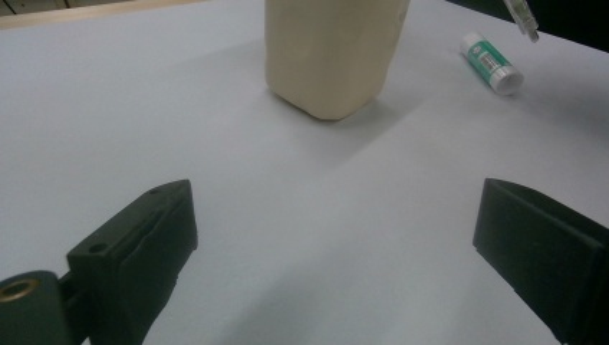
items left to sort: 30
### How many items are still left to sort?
There are 30 items left to sort.

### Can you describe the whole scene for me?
A pale table is seen from a gripper's camera, with the gripper's two dark jaws open at the left and right edges. A beige container, only partly in view, stands at the top, and a small white and green cylinder lies to its right. The tip of something clear also shows at the top right.

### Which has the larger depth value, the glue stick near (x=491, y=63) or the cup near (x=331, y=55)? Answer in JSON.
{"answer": "glue stick"}

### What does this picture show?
It shows a gripper's open dark jaws over a pale tabletop that holds a beige container and a few smaller things.

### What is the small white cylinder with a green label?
A glue stick

